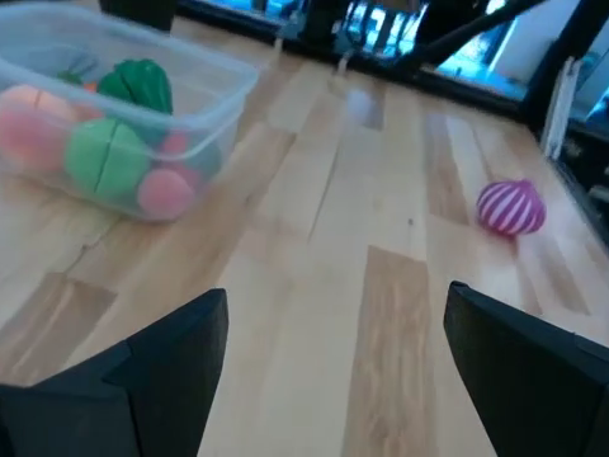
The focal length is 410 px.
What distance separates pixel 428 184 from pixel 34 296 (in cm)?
34.7

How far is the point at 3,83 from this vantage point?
0.217 m

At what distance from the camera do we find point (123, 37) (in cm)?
30.4

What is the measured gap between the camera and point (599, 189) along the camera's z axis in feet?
2.292

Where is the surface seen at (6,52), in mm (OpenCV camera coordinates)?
(-205, -121, 278)

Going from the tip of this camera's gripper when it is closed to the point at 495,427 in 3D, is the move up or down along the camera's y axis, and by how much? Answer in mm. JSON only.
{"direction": "down", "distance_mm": 20}

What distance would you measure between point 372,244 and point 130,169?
0.582 feet

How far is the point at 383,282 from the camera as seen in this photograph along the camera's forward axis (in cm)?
28.3

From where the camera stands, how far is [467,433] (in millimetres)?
209

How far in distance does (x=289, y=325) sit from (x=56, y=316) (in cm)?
12.0

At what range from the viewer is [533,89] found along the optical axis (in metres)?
0.640

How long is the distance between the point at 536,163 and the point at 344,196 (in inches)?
13.04

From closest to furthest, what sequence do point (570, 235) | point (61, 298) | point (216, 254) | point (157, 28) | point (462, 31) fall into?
point (61, 298)
point (216, 254)
point (570, 235)
point (157, 28)
point (462, 31)

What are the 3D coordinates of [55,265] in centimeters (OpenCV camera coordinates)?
(-13.8, 2.1, 22.3)

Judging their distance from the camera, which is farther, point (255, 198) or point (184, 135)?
point (255, 198)

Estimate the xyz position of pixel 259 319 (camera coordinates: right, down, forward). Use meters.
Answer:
(-0.026, 0.051, 0.231)

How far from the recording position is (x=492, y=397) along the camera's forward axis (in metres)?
0.084

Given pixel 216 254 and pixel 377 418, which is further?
pixel 216 254

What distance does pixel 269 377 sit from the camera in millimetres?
205

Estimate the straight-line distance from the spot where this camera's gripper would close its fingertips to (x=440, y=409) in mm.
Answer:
145

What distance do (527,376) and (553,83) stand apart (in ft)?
2.252

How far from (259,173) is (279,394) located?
20.2cm

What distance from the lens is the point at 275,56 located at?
2.061 feet

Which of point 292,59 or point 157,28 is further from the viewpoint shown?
point 292,59

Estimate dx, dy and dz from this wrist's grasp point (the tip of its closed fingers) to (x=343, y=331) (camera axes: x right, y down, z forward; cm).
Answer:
(1.5, 4.0, 13.1)

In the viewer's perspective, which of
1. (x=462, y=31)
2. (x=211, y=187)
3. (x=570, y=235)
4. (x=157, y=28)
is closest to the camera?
(x=211, y=187)

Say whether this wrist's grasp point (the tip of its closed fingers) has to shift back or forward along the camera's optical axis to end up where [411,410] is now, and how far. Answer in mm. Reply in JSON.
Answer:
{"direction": "forward", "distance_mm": 101}
